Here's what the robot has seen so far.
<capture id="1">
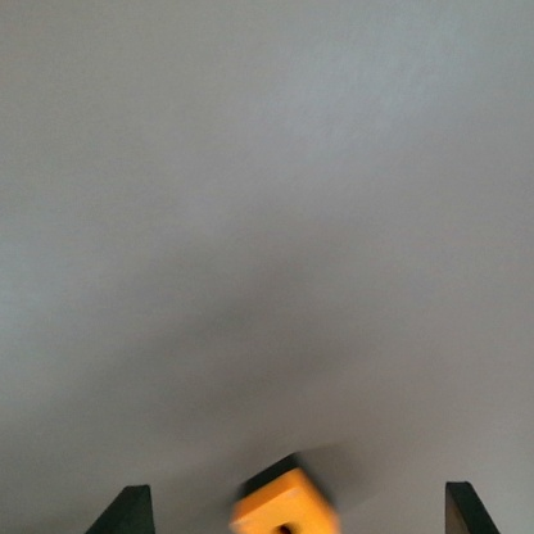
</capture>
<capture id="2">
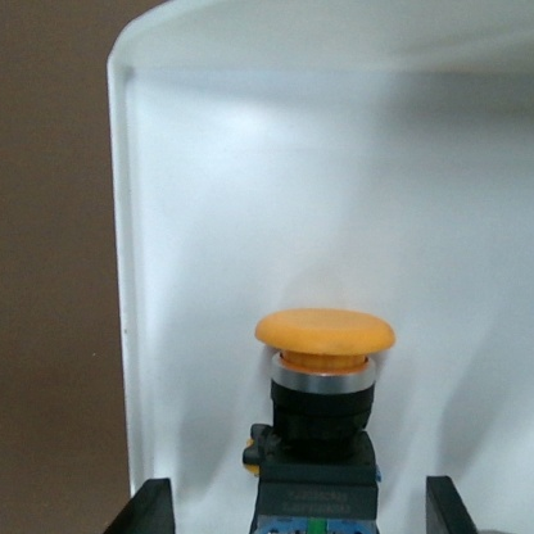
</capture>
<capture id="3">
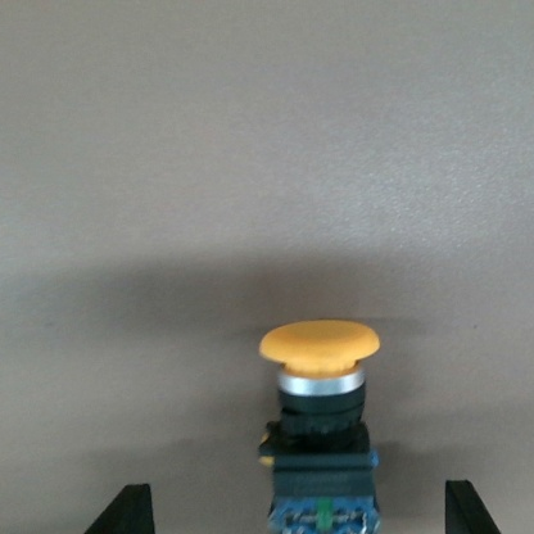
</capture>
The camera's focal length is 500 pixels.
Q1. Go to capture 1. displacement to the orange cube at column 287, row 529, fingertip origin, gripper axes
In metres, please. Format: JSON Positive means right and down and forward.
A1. {"right_m": -0.031, "down_m": 0.199, "forward_m": 0.314}

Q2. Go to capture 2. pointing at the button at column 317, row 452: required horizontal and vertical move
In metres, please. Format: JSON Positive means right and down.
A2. {"right_m": 0.006, "down_m": -0.015}

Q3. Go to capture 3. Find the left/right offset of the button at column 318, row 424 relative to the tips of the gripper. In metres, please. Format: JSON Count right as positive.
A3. {"right_m": 0.007}

